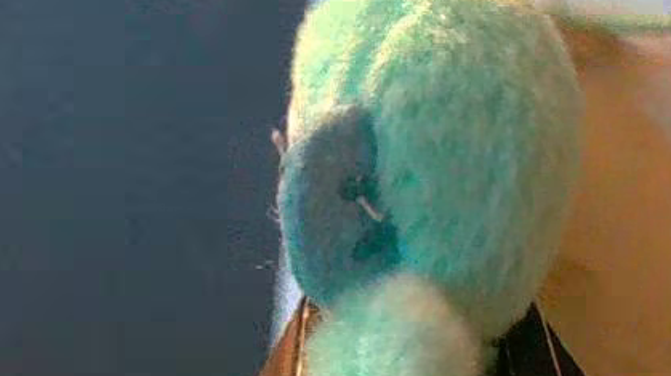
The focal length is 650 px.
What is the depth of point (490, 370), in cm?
7.5
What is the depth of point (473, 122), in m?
0.065
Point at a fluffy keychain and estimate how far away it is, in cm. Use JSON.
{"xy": [431, 154], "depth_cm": 6.5}
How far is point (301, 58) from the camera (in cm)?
7.8
